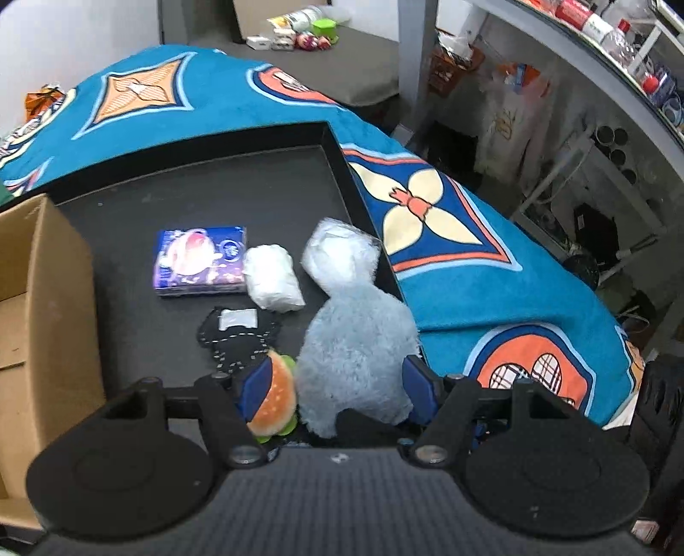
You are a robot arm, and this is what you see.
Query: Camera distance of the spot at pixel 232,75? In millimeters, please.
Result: Roughly 377 millimeters from the viewpoint.
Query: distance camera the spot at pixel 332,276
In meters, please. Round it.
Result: About 0.22 meters.
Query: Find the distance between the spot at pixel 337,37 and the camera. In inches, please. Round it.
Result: That's 23 inches.
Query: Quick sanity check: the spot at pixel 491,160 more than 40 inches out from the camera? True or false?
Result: False
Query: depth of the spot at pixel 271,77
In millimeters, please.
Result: About 385 millimeters.
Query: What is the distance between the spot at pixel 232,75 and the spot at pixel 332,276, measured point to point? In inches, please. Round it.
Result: About 15 inches apart.
